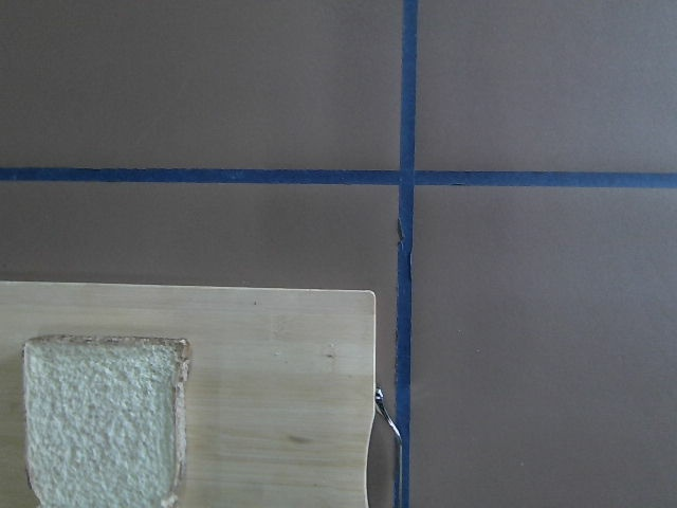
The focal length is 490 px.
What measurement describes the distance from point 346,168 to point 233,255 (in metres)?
0.10

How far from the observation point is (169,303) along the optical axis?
13.27 inches

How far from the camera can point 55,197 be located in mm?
360

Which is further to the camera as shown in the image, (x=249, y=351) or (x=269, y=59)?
(x=269, y=59)

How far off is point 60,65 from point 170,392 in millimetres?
255

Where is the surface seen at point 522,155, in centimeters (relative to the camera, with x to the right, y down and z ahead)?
(12.6, -6.7, 33.9)

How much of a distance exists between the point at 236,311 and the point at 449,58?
23.1 centimetres

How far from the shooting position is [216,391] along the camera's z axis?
1.085 ft

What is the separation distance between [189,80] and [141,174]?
0.08m

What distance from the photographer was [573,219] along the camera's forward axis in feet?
1.10

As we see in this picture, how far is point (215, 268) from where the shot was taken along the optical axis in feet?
1.15

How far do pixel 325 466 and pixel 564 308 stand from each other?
0.632 ft

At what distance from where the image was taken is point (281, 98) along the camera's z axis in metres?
0.35

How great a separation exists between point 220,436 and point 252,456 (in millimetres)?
25

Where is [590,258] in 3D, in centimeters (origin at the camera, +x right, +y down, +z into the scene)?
(17.1, 0.4, 33.3)

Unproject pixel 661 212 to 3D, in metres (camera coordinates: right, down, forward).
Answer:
(0.218, -0.027, 0.331)

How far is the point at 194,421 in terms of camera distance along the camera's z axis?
13.04 inches

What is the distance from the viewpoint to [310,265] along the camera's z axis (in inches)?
13.57

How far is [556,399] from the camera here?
0.33m
